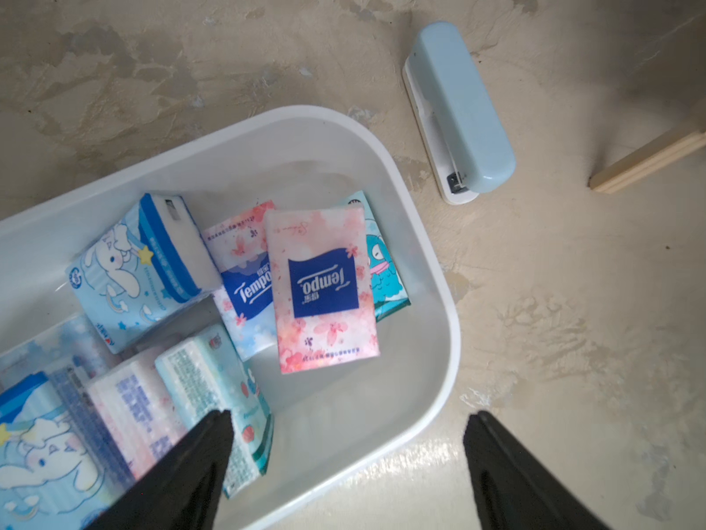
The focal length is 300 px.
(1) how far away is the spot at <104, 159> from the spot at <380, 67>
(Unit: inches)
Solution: around 7.4in
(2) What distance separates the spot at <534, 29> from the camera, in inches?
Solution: around 8.7in
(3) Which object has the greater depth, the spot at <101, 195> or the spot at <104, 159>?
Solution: the spot at <104, 159>
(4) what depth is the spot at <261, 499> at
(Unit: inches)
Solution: around 6.0in
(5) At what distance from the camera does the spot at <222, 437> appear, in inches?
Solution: around 3.8in
